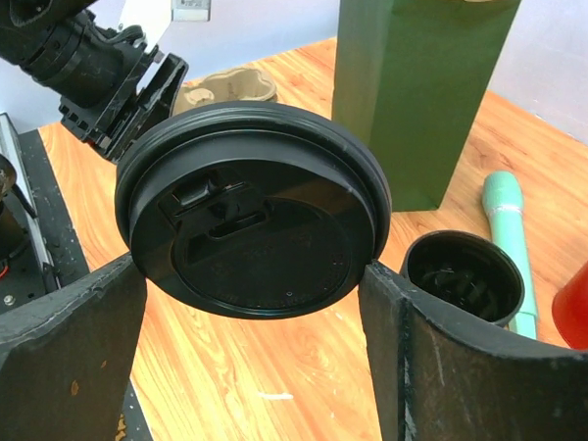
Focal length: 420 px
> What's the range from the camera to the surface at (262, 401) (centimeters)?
Roughly 38.9 cm.
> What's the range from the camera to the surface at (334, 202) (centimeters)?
Roughly 12.0 cm.
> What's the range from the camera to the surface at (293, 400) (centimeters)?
Roughly 39.1 cm.
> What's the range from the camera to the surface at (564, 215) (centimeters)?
Roughly 55.8 cm.
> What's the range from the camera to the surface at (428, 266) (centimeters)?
Roughly 37.6 cm.
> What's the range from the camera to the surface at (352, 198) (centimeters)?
Roughly 12.0 cm.
